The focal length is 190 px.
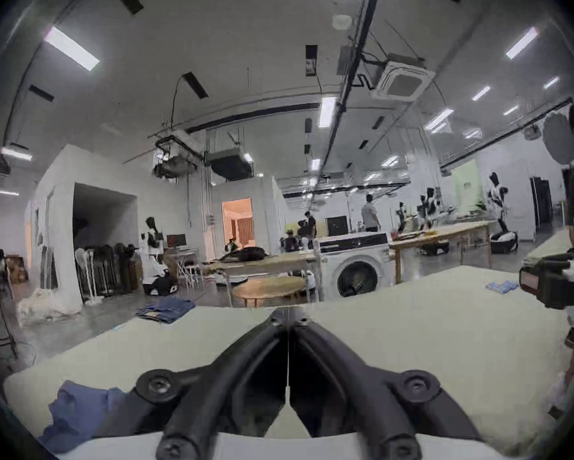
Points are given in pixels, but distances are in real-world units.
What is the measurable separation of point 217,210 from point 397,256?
20.407 feet

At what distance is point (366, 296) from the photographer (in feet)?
2.83

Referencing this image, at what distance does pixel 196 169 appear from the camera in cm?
568.0

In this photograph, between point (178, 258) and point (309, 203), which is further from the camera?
point (309, 203)

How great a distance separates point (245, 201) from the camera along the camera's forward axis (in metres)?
6.64

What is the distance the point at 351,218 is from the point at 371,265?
7.09 m

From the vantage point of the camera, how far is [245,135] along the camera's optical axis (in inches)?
275.73

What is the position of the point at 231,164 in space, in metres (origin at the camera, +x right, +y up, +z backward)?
(-1.699, 1.996, -5.268)

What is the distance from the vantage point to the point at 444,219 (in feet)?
10.95

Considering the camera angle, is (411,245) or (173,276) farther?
(173,276)

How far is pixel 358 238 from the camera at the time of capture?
1.40m

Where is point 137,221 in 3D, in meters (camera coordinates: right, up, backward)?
(-3.819, 0.190, -3.751)

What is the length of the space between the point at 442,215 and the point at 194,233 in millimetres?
7101

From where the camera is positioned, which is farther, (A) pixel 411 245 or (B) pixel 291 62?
(B) pixel 291 62

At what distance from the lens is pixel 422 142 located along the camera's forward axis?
525.0cm

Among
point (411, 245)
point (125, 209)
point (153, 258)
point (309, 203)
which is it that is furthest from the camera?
point (309, 203)

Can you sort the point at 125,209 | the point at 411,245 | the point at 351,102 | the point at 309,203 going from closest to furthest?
the point at 411,245 < the point at 125,209 < the point at 351,102 < the point at 309,203

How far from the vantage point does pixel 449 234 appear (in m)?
1.33

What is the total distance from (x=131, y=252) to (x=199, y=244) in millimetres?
2522

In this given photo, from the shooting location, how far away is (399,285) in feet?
2.95

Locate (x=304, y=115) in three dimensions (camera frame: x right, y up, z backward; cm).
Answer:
(65.4, 432.2, -620.7)

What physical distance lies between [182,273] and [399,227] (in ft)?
23.04

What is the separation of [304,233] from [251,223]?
189.8cm
